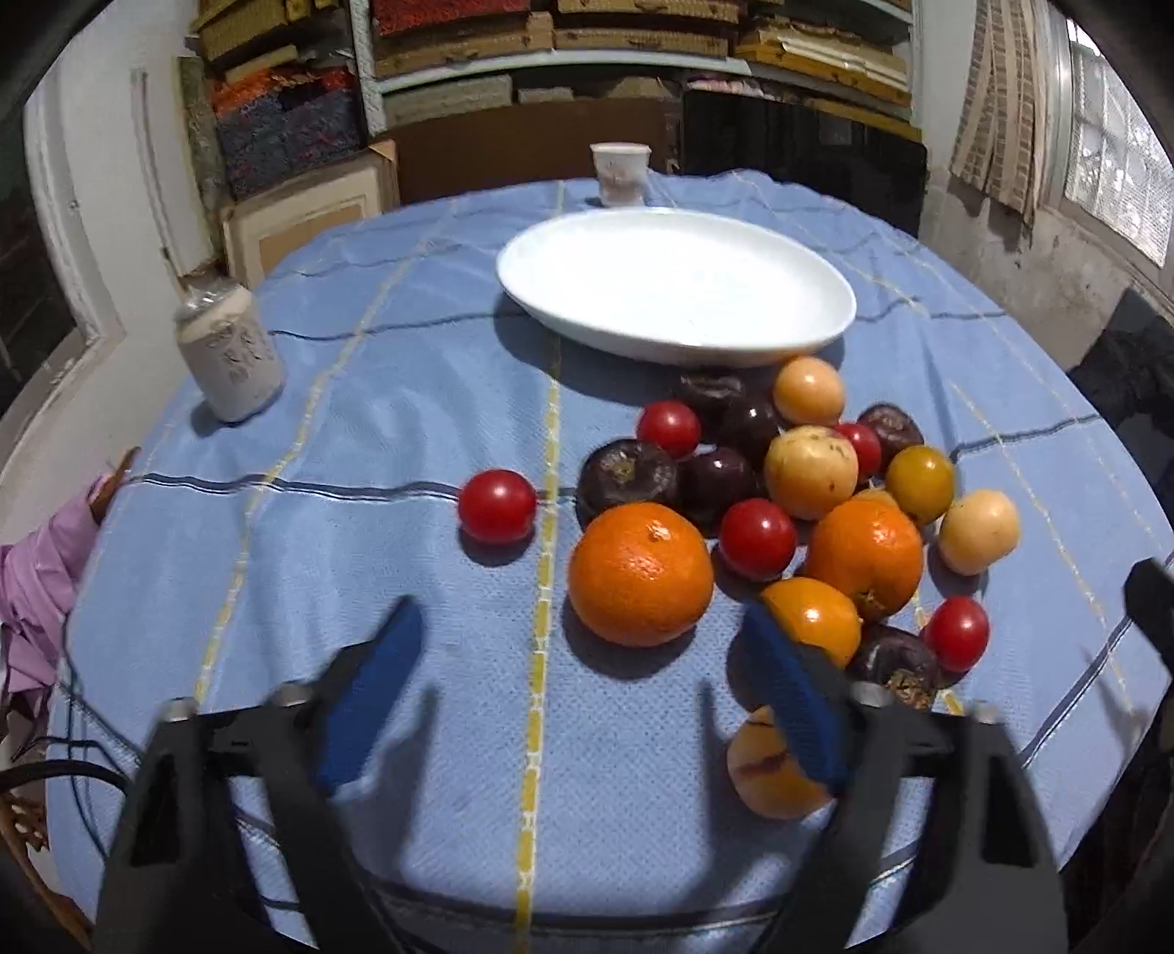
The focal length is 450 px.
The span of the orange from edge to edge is 4.5 cm.
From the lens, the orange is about 12.6 cm away.
